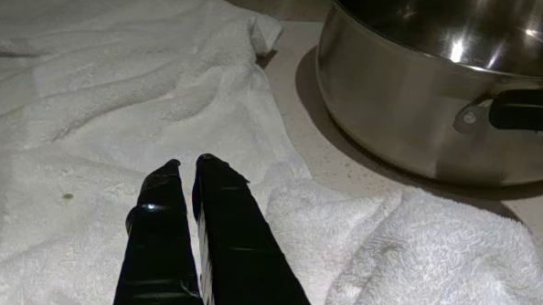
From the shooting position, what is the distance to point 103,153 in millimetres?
454

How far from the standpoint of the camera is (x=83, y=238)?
375 millimetres

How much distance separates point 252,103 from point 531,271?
0.281 metres

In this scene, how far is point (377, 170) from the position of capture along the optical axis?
19.32 inches

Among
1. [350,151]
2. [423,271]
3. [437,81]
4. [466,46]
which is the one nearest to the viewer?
[423,271]

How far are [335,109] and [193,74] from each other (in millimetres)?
135

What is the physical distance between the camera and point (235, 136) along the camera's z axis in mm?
495

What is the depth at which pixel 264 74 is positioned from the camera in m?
0.572

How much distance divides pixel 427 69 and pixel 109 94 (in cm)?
25.2

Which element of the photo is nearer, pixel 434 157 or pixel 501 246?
pixel 501 246

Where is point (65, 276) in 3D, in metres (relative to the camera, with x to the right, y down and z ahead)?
(-0.128, 0.077, 0.350)

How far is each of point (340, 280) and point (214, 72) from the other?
0.893ft

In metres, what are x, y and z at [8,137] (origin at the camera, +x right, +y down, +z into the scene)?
(-0.205, -0.013, 0.435)

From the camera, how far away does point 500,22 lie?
23.48 inches

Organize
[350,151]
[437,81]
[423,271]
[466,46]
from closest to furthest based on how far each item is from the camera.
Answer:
[423,271] < [437,81] < [350,151] < [466,46]

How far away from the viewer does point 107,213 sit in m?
0.397

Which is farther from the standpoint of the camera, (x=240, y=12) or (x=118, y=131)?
(x=240, y=12)

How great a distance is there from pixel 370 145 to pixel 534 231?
0.414 ft

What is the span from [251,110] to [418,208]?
22.8 cm

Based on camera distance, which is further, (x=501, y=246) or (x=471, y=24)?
(x=471, y=24)

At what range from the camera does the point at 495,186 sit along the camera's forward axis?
18.39 inches

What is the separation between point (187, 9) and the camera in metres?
0.623

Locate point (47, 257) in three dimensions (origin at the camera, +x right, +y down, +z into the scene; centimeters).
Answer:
(-14.3, 6.7, 35.7)
